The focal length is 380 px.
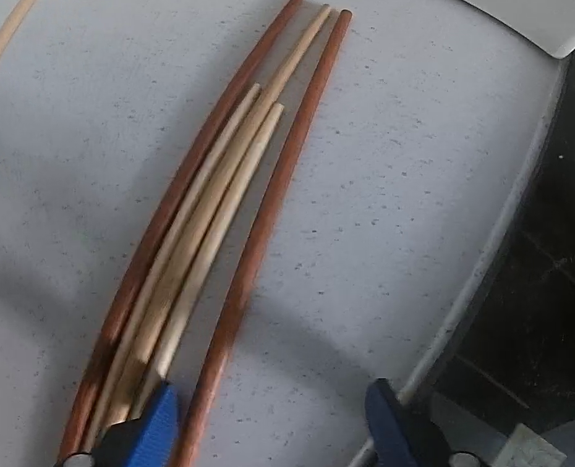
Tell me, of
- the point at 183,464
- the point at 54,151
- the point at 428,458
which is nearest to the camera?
the point at 428,458

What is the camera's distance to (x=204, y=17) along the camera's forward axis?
0.13m

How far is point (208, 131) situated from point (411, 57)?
0.08 meters

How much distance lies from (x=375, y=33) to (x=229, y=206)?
0.09 meters

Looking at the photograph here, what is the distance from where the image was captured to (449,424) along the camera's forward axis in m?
0.10

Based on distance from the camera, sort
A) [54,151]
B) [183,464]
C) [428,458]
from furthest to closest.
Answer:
[54,151] → [183,464] → [428,458]

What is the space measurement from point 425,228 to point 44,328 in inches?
5.34

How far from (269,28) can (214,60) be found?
0.03 meters

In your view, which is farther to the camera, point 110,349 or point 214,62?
point 214,62

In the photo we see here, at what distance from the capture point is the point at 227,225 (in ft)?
0.38

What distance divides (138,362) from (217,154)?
0.07 m

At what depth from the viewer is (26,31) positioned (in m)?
0.13

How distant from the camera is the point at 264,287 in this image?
115mm

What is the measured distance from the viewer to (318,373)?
0.11 meters

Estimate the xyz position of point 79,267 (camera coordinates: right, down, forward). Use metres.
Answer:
(-0.070, 0.009, 0.114)

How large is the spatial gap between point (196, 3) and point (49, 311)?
13.1 cm

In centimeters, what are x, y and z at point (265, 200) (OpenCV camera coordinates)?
(-0.7, -1.0, 11.7)

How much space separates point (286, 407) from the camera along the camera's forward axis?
0.11m

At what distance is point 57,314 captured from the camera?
0.365 ft

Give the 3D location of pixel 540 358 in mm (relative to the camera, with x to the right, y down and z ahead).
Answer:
(92, 40, 108)

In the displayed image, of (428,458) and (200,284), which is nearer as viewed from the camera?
(428,458)

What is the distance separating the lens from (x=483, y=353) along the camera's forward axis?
0.11 m
